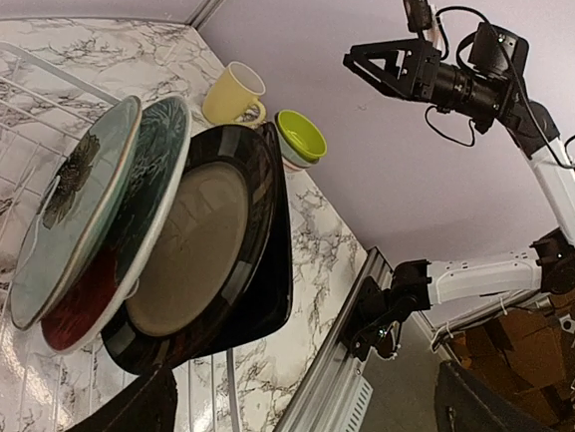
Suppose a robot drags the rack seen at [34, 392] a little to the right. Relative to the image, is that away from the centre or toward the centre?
toward the centre

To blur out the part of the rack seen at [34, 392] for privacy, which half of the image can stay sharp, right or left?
right

